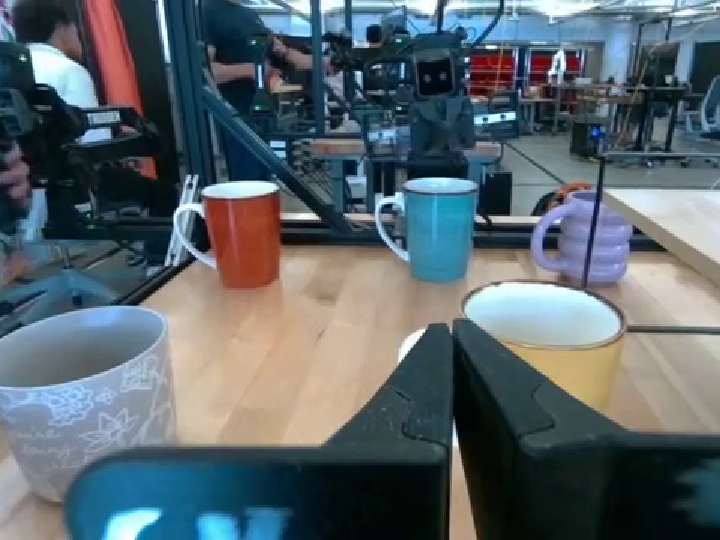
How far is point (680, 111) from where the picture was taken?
467.7 cm

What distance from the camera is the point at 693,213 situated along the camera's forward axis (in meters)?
0.351

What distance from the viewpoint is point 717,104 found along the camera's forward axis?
4420 millimetres

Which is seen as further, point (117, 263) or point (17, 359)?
point (117, 263)

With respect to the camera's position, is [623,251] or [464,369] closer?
[464,369]

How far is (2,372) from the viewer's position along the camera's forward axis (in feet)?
1.017

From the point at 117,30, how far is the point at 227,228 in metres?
3.819

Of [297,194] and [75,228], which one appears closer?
[297,194]

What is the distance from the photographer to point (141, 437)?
0.310 m

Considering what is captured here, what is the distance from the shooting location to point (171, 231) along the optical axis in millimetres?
798

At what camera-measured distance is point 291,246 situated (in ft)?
2.520

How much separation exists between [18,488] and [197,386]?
0.133 m

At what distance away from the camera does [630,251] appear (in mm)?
711

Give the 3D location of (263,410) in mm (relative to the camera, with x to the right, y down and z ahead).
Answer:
(-76, 111, 392)

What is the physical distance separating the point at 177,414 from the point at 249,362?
0.273 feet

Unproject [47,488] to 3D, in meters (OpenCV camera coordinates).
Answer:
(-0.183, 0.128, 0.299)

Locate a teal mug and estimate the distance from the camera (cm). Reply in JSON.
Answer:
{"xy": [440, 225], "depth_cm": 58.7}

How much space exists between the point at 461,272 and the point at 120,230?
21.98 inches
